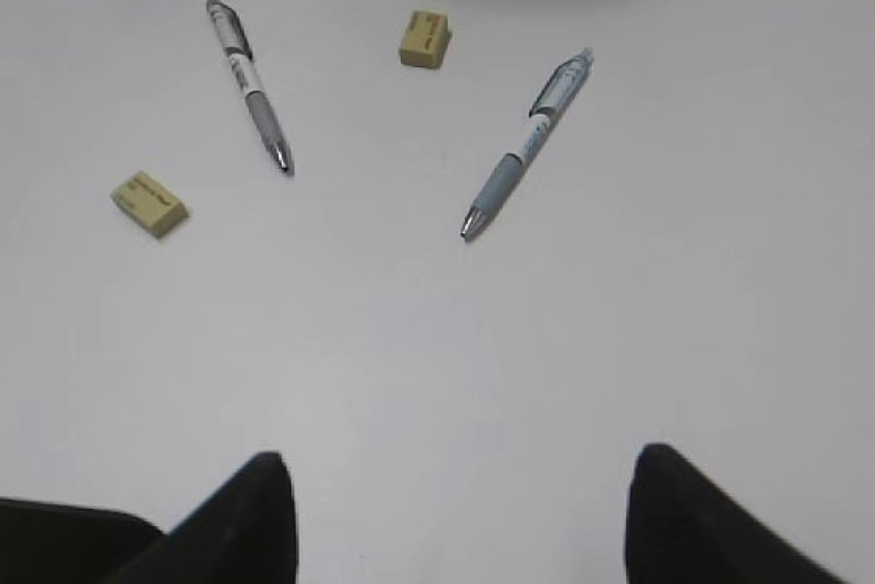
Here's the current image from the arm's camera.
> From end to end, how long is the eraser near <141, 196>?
34 mm
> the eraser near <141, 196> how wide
21 mm
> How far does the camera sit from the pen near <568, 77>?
426 mm
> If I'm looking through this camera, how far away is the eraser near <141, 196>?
389 mm
